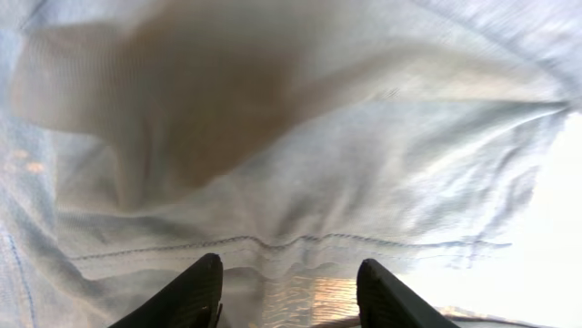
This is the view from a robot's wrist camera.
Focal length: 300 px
camera depth of the spot at (x=262, y=296): 14.3 centimeters
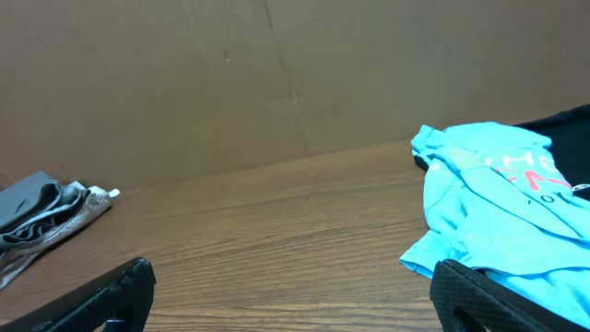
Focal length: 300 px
camera depth of the spot at (x=403, y=252): 33.8 centimeters
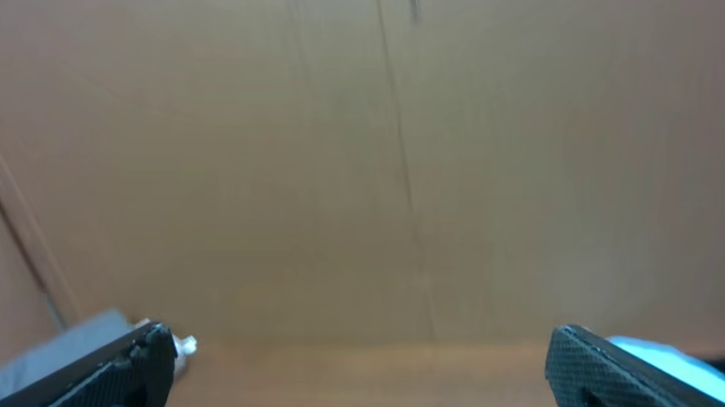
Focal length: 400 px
camera depth of the spot at (x=198, y=108): 67.5 centimeters
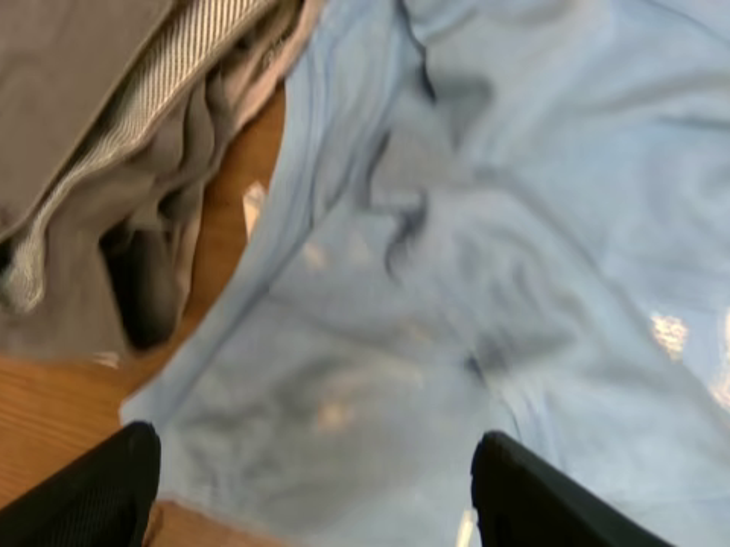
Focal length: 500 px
camera depth of the spot at (x=336, y=207): 23.1 centimeters
